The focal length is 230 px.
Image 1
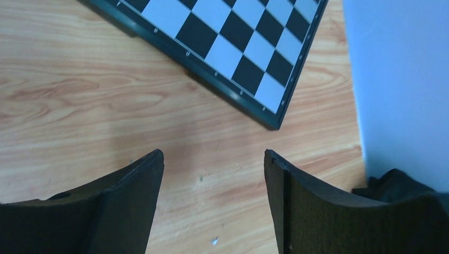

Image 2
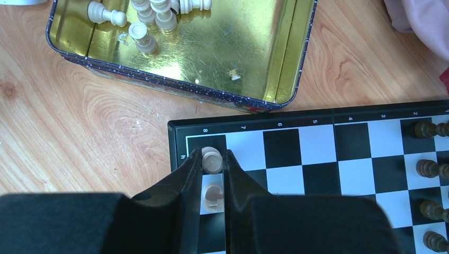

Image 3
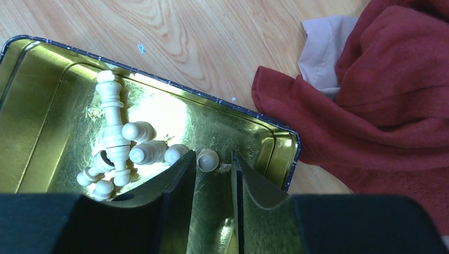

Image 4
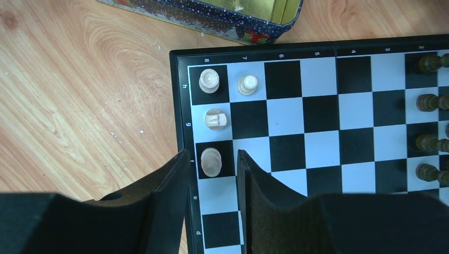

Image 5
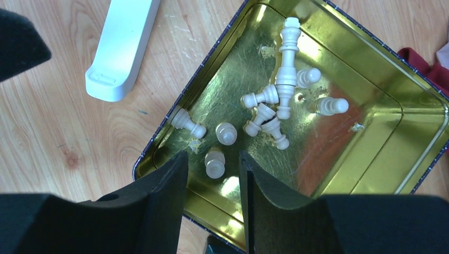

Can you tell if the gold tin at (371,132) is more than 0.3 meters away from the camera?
no
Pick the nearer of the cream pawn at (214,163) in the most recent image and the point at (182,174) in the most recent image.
the point at (182,174) in the most recent image
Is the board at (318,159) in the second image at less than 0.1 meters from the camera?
no
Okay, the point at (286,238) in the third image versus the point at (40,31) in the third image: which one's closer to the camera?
the point at (286,238) in the third image
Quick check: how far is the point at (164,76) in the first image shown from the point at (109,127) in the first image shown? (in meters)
about 0.064 meters
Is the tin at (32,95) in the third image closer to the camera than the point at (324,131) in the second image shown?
yes
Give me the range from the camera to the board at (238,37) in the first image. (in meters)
about 0.227 meters
